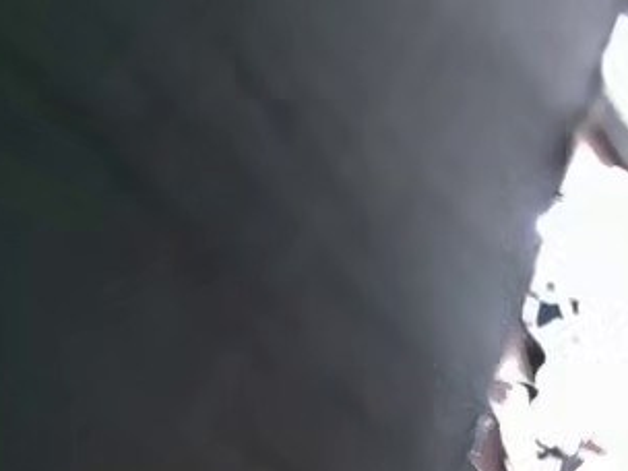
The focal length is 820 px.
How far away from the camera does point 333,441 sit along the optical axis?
6.1 cm

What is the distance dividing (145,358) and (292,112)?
0.035 meters

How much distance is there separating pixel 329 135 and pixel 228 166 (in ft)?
0.050

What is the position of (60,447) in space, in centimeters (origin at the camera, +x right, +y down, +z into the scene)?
(-1.8, 1.5, 5.4)

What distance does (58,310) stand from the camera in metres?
0.051

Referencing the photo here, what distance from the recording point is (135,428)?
0.055 meters

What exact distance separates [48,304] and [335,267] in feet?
0.074

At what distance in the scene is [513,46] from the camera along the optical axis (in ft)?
0.357

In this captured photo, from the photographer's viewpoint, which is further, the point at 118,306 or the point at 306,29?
the point at 306,29

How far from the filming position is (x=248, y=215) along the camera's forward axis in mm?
61

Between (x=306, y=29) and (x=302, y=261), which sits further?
(x=306, y=29)

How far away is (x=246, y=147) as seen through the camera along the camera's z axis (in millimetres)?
75

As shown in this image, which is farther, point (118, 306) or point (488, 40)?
point (488, 40)

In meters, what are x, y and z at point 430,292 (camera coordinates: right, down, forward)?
(0.010, 0.005, 0.071)

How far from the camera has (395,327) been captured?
2.61 inches

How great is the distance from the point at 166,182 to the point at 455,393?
0.104ft

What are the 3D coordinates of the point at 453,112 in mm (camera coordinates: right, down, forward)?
(15, -13, 94)

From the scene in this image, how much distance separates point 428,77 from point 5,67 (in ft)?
0.171

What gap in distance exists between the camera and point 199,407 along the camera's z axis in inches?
2.21

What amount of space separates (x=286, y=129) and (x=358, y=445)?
32 mm

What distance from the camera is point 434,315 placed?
0.070 meters
